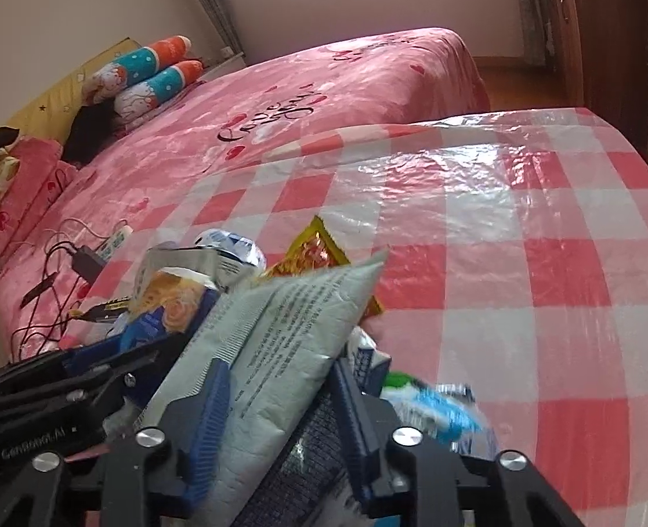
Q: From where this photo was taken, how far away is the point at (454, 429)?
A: 11.4 cm
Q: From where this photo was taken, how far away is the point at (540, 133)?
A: 28.8 cm
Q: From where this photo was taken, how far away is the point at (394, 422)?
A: 8.7 cm
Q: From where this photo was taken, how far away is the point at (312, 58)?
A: 132.2 cm
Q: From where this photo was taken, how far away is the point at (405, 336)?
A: 20.2 cm
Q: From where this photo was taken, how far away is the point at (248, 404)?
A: 10.6 cm
